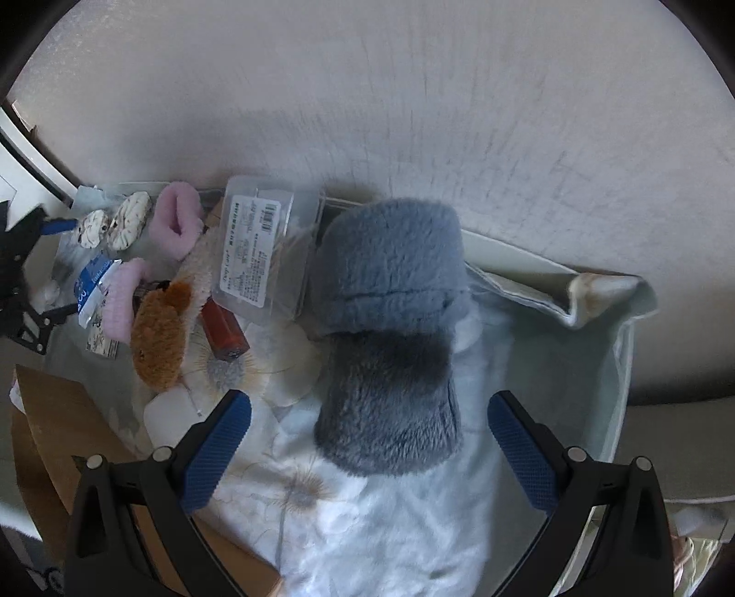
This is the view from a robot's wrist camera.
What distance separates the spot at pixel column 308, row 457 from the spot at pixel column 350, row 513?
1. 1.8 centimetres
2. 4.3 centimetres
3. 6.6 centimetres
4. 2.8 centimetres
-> 2
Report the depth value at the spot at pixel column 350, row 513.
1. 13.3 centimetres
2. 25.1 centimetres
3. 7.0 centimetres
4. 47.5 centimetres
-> 1
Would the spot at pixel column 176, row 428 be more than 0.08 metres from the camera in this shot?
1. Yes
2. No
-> 1
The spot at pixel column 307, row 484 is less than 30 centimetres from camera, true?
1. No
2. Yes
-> 2
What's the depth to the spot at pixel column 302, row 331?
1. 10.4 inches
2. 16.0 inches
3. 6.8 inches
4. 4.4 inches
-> 3
